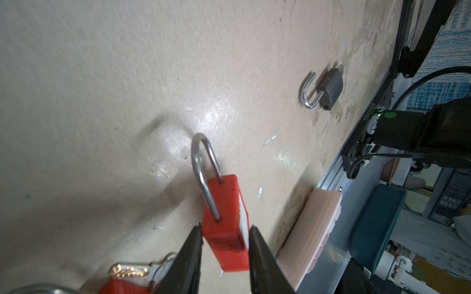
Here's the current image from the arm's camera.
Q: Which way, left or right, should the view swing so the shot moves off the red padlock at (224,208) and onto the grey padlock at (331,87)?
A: right
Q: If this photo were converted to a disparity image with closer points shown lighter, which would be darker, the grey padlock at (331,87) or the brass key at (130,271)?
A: the grey padlock
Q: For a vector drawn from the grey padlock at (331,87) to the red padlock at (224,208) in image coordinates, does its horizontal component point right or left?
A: left
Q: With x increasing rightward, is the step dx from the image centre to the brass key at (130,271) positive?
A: no
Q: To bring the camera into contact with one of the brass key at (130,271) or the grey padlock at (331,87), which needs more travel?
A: the grey padlock
